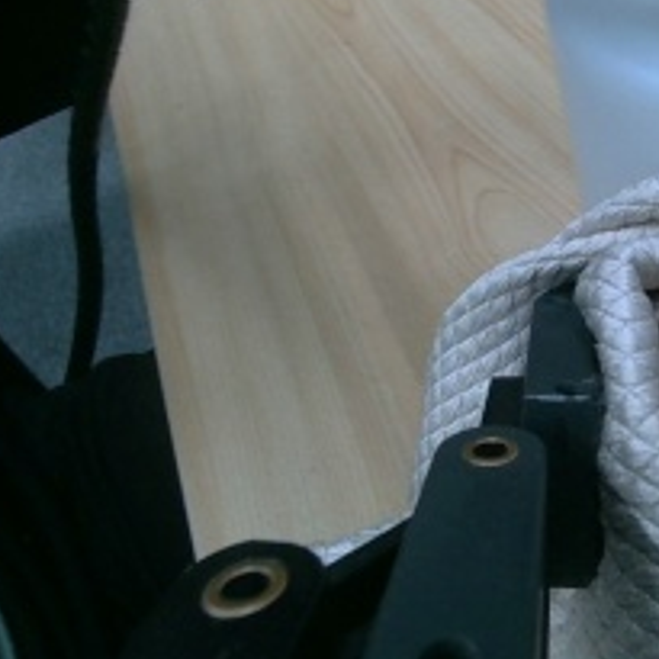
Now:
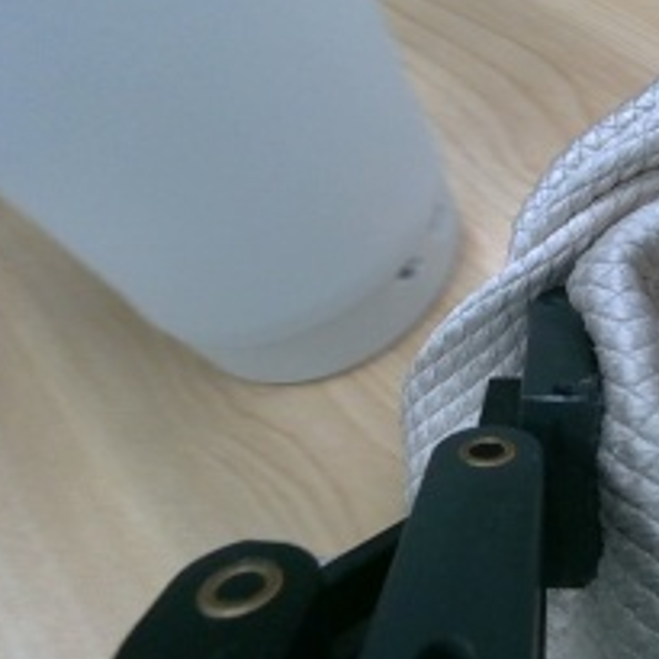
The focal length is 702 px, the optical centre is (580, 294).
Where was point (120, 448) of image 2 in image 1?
hidden
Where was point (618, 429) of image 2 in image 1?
moved
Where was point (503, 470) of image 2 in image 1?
on the gripper
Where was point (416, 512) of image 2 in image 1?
on the gripper
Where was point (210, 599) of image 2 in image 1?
on the gripper
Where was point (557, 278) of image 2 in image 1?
on the gripper
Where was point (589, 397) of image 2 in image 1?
on the gripper
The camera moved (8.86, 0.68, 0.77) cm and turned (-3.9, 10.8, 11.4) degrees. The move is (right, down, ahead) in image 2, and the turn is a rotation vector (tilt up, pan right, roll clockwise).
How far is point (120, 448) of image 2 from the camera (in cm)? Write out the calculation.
Same point in image 1: hidden, so can't triangulate
Depth by eye ≈ 17.6 cm
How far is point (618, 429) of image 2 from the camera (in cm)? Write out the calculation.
Same point in image 1: it moved, so can't triangulate
Depth by eye ≈ 7.7 cm
